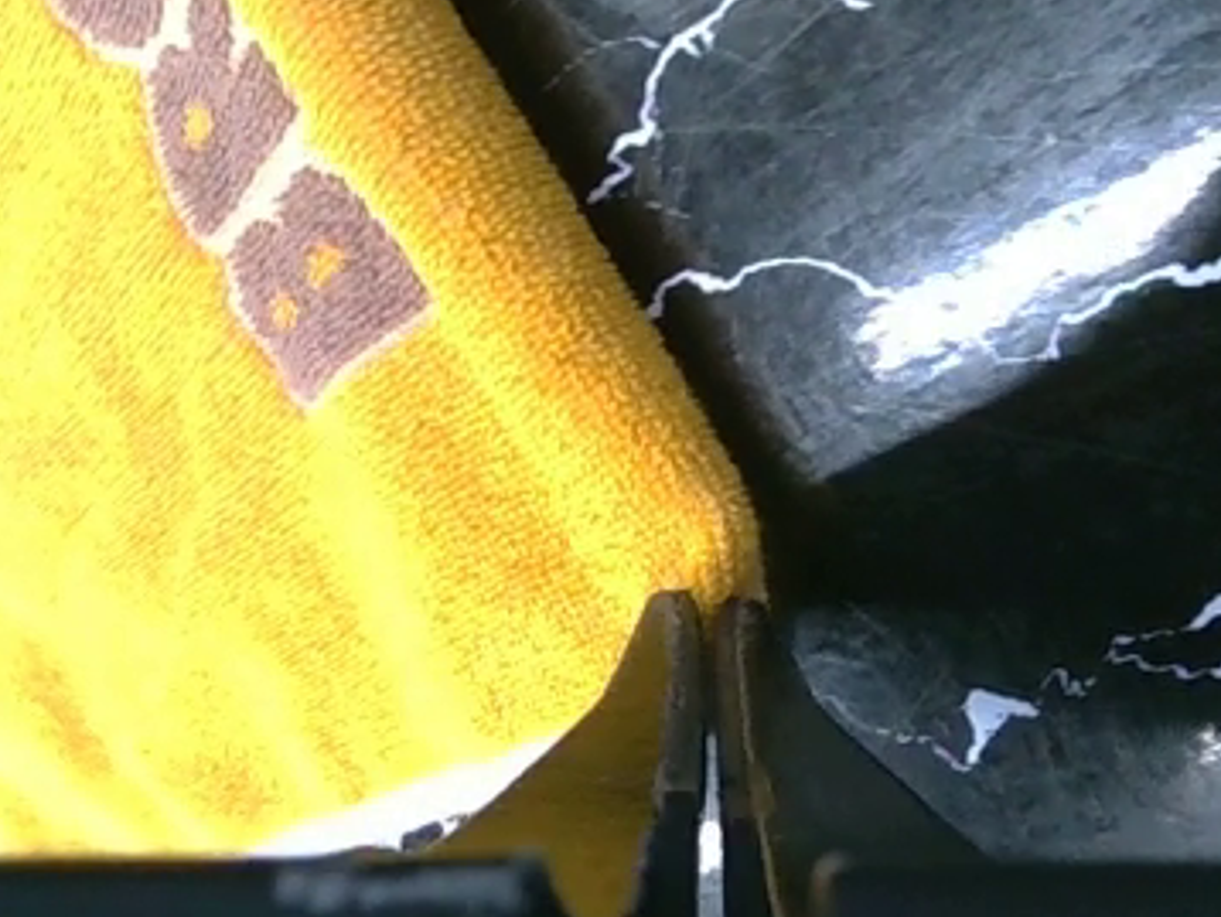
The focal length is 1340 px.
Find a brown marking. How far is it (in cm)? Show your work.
Position in the image: (329, 325)
Edges: (264, 221), (370, 350)
Size in pixels = sqrt((370 - 264)^2 + (350 - 221)^2) = 167 px
Physical size ≈ 2.1 cm
Depth = focal length * physical size / size in pixels = 1340 * 2.1 / 167 = 16.9 cm
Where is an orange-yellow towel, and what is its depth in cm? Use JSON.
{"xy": [110, 267], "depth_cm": 19.0}
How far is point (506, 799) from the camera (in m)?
0.090
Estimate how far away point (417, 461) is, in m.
0.165
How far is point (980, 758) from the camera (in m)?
0.148
